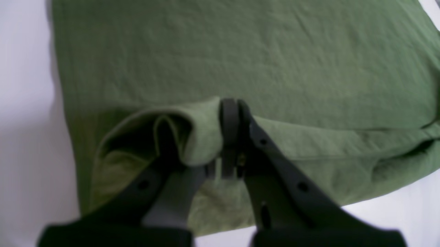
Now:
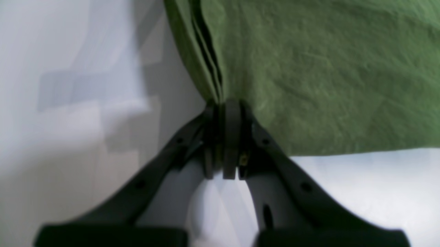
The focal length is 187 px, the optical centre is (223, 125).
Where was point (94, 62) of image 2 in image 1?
out of view
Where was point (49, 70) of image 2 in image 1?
out of view
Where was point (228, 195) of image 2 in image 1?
out of view
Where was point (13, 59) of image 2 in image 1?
out of view
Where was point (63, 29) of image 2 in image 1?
out of view
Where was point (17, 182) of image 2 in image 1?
out of view
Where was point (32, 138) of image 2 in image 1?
out of view
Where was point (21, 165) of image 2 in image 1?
out of view
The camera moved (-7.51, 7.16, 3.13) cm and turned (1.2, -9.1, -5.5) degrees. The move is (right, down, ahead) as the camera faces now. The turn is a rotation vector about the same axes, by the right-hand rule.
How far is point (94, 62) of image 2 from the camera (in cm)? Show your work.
Same point in image 1: out of view, so can't triangulate
Estimated depth ≈ 12.5 cm
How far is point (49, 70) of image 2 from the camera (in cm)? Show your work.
Same point in image 1: out of view, so can't triangulate
Estimated depth ≈ 11.9 cm
